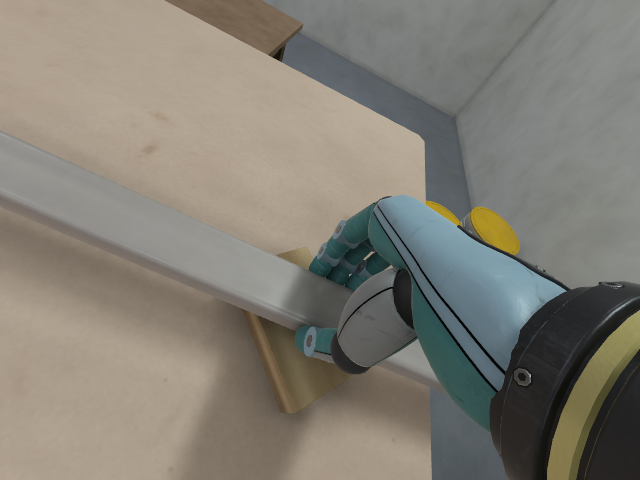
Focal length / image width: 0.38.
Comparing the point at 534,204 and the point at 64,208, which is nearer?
the point at 64,208

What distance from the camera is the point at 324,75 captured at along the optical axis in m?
2.402

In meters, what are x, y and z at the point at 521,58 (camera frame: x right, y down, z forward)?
(1.758, -1.584, 2.262)

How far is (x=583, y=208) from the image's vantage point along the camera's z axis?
4.145ft

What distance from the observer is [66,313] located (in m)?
0.200

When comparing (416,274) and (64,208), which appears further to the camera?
(64,208)

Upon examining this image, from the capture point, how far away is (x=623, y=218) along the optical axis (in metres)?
1.095

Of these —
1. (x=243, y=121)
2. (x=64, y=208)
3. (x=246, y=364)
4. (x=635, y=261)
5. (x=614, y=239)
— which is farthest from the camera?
(x=614, y=239)

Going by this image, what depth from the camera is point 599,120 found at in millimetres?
1370

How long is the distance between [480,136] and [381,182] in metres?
2.504

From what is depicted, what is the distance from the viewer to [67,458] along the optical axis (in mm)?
162

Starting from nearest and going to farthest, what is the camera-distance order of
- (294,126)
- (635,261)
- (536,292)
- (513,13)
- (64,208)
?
(536,292) → (64,208) → (294,126) → (635,261) → (513,13)

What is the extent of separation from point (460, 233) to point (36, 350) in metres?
0.279

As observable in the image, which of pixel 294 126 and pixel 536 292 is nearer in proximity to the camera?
pixel 536 292

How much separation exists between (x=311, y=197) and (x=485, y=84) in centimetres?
326.4

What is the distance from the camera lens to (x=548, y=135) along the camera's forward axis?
1644 millimetres

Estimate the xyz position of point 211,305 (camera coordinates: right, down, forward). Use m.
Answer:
(-0.100, 0.061, 0.240)

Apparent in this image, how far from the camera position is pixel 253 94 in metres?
0.442

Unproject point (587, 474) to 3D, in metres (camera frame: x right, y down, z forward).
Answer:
(0.044, 0.038, 0.042)

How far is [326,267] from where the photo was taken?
0.197 meters

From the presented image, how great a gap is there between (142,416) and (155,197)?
0.660 ft

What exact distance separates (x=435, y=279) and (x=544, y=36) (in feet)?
10.323

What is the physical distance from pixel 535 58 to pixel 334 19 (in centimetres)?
181.8
